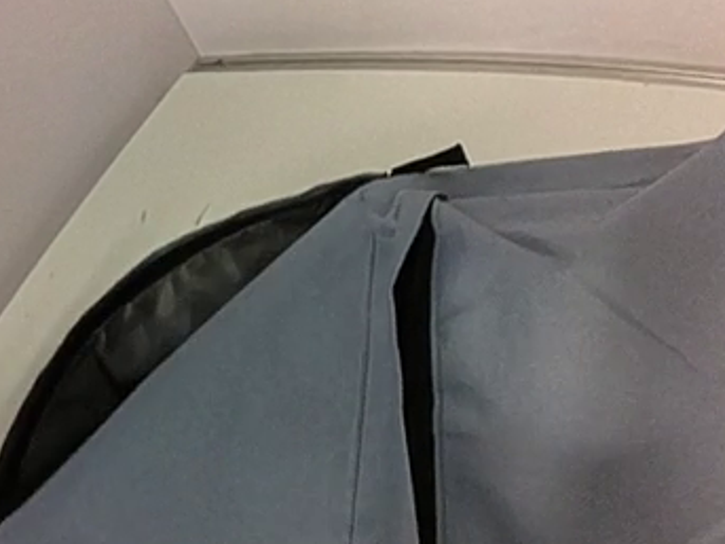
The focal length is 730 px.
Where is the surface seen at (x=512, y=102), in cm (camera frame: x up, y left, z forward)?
(13.2, -12.0, 55.7)

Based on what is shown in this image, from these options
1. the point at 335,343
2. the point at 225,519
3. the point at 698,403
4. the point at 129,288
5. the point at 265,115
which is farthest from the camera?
the point at 265,115

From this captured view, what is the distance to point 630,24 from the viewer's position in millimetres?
537

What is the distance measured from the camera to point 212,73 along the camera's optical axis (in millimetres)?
727

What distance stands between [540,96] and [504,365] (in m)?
0.345

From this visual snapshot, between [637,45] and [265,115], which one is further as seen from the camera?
[265,115]

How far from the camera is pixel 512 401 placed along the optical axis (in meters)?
0.259

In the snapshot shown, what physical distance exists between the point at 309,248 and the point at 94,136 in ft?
1.386

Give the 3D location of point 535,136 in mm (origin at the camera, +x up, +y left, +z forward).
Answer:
(99, -129, 525)

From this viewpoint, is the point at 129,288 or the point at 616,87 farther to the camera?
the point at 616,87

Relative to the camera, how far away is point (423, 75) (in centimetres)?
61.6

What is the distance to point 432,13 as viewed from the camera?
617mm

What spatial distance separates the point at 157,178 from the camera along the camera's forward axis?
0.638 m

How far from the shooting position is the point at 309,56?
70.4 cm

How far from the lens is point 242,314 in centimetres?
34.0

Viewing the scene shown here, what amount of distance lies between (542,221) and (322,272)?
0.107 metres

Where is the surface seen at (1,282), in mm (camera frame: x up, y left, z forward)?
(-8, 329, 608)

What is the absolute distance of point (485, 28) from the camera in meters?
0.606

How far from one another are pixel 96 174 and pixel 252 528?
515 millimetres

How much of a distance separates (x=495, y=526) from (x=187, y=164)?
0.484m

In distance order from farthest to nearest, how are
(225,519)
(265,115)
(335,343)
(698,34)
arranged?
(265,115)
(698,34)
(335,343)
(225,519)

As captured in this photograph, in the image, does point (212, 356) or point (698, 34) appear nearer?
point (212, 356)

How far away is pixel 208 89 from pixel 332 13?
150 millimetres
